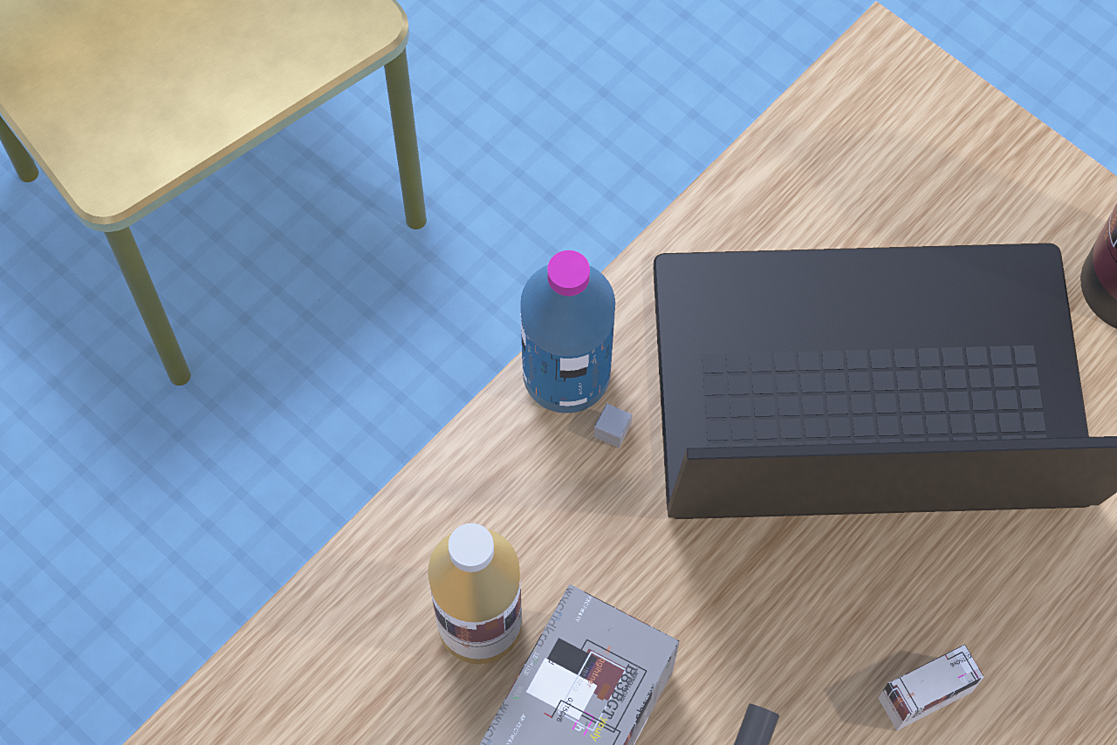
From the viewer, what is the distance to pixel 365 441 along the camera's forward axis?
252.2 centimetres

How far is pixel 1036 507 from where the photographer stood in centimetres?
150.2

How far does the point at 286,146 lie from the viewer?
106.19 inches

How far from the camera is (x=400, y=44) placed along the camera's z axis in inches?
87.79

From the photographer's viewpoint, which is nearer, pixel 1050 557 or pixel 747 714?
pixel 747 714

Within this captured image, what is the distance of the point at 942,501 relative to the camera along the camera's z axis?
4.803 ft

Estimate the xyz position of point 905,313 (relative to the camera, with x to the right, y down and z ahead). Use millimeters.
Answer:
(277, -47, 1560)

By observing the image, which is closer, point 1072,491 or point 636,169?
point 1072,491

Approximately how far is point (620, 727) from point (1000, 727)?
0.296m

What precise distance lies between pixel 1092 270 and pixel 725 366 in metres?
0.302

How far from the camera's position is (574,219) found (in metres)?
2.653

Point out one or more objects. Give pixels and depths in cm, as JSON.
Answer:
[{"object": "bottle", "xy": [476, 594], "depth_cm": 132.7}]

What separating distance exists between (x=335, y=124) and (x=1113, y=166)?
107.5cm

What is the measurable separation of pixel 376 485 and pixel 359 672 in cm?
105.1

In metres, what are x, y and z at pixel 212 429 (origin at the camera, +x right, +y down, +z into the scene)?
(-0.447, 0.074, 2.528)

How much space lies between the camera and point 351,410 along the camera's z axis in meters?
2.540

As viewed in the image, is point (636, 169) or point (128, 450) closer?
point (128, 450)

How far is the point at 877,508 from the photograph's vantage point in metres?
1.483
